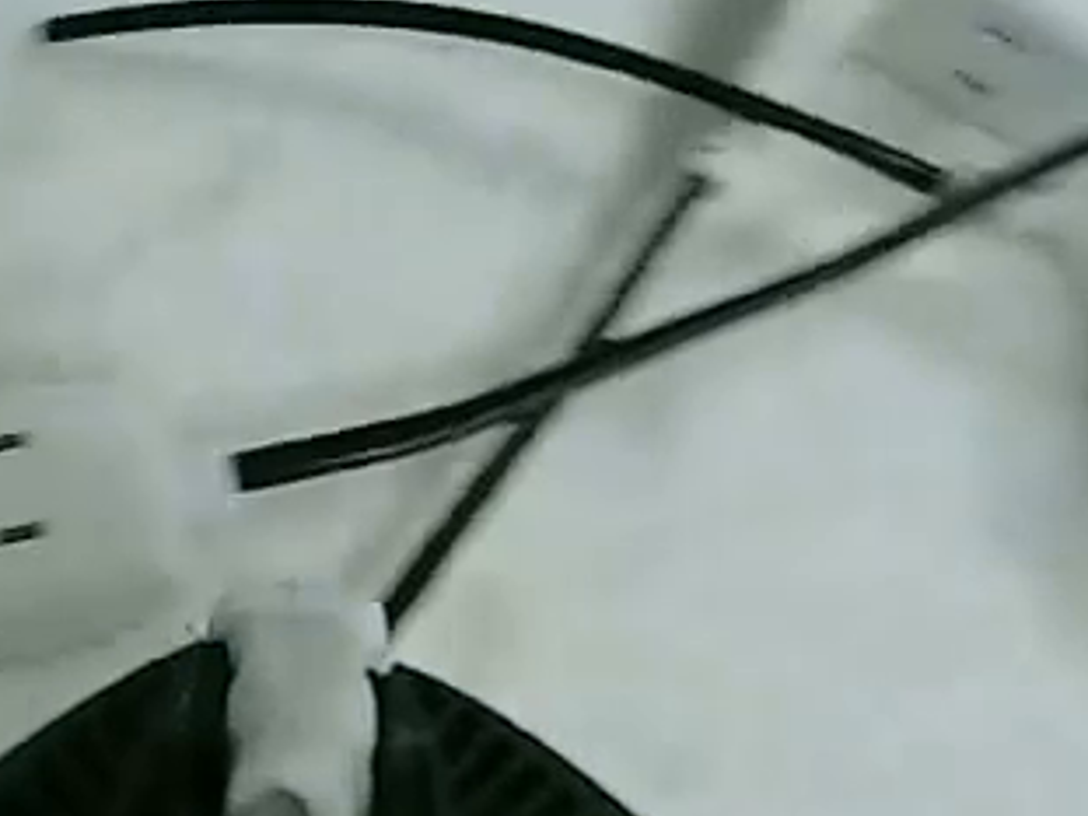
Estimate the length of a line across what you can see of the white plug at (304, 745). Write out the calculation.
Real span ≈ 1.2 cm
Endpoints: (232, 745), (376, 745)
Apparent span = 376 - 232 = 144 px
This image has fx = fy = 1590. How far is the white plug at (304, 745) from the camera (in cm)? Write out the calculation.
Distance = focal length * real span / apparent span = 1590 * 1.2 / 144 = 13.2 cm
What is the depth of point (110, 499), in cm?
21.0
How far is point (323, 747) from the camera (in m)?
0.126
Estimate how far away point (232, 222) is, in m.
0.227
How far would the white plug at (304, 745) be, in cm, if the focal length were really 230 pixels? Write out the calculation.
Distance = focal length * real span / apparent span = 230 * 1.2 / 144 = 1.9 cm
